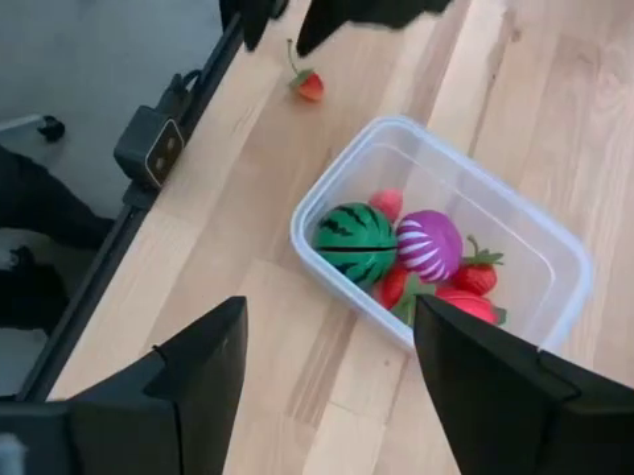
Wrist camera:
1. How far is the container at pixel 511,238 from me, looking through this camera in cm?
30.4 centimeters.
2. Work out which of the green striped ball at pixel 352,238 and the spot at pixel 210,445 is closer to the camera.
The spot at pixel 210,445.
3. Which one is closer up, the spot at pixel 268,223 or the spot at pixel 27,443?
The spot at pixel 27,443.
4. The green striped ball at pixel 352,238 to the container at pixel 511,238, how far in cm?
11.4 centimeters.
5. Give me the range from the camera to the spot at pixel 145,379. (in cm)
6.2 centimeters.
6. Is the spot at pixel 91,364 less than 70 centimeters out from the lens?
Yep.
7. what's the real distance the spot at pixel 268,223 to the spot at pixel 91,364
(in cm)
16.3 centimeters.
